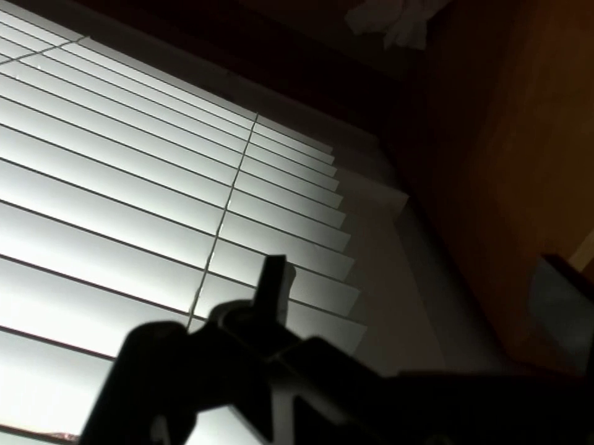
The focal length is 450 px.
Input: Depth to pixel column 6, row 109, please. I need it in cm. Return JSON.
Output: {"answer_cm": 36.8}
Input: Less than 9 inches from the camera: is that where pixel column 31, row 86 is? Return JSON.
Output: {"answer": false}
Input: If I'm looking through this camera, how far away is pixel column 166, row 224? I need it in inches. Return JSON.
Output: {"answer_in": 13.1}
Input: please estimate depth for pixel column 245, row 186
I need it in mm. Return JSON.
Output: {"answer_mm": 439}
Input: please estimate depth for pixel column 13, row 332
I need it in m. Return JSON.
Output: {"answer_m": 0.214}
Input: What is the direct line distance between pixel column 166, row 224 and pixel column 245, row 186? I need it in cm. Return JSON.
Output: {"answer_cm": 12.0}
